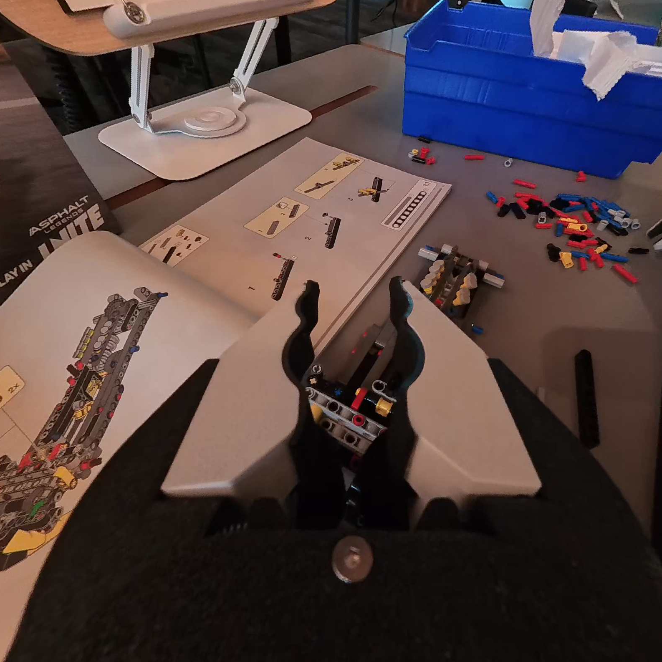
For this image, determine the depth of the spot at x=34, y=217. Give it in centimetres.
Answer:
Somewhere near 25.7 cm.
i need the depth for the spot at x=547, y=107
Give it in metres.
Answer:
It's about 0.337 m away.
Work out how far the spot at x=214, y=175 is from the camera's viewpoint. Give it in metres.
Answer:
I'd estimate 0.373 m.
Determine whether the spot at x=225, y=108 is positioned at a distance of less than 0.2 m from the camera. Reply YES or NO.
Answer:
NO.
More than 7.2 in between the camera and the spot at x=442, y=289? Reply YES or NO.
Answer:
YES.
